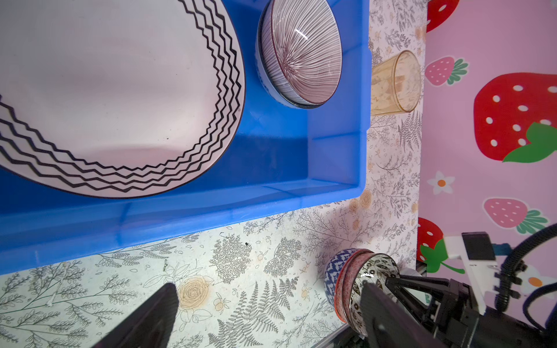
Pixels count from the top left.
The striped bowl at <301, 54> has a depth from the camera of 254 mm.
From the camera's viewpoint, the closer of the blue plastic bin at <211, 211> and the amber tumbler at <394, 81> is the blue plastic bin.
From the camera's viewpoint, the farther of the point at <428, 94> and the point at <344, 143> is the point at <428, 94>.
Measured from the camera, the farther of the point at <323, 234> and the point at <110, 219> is the point at <323, 234>.
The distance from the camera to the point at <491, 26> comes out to 447 mm.
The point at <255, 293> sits 295 mm from the camera.
